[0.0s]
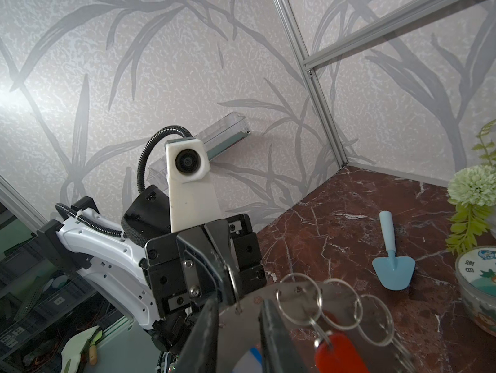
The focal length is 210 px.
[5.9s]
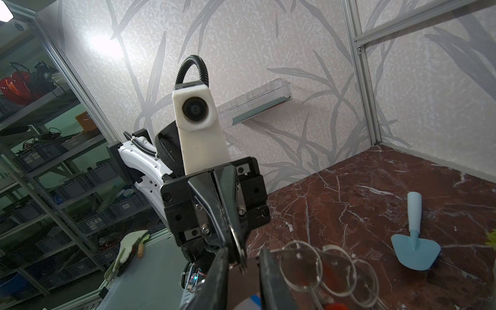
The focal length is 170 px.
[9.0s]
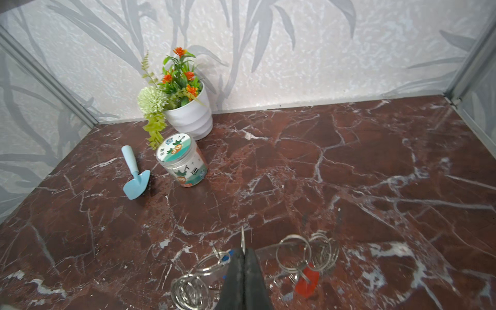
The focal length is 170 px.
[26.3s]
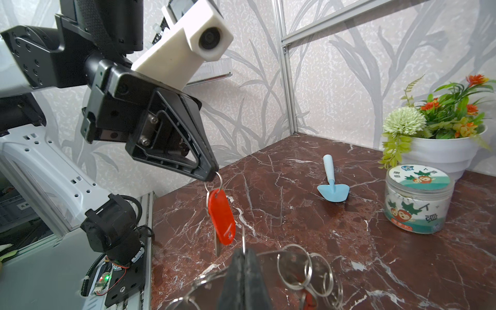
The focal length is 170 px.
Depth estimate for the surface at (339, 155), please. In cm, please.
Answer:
Approx. 59.4 cm.
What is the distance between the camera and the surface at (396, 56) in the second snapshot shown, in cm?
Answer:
Approx. 55.5 cm.
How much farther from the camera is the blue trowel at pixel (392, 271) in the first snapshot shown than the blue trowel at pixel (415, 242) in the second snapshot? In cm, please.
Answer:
8.0 cm.
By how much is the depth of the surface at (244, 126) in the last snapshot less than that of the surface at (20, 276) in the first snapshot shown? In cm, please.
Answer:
81.4 cm.
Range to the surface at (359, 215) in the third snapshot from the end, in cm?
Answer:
Approx. 48.4 cm.
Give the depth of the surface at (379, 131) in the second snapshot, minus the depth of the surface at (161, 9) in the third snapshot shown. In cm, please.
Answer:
32.6 cm.
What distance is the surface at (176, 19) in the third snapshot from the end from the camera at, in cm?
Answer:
Approx. 63.1 cm.
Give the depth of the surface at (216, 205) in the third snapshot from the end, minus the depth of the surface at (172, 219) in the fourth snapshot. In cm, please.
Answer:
-40.3 cm.
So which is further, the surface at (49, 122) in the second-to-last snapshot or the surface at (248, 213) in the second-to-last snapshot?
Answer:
The surface at (49, 122) in the second-to-last snapshot.
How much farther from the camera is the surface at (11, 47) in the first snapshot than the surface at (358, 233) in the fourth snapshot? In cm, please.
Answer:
19.9 cm.
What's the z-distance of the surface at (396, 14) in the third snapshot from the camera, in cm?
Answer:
Approx. 35.0 cm.
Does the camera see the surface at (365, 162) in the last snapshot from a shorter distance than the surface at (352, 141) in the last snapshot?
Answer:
Yes.
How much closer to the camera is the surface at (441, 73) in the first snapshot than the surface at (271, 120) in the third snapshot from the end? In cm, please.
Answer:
29.0 cm.
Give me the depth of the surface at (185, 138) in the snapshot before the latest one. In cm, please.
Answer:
Approx. 37.7 cm.
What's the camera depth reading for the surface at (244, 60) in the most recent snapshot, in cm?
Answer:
Approx. 75.1 cm.
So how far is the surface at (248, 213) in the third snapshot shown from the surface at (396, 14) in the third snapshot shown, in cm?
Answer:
Approx. 47.4 cm.
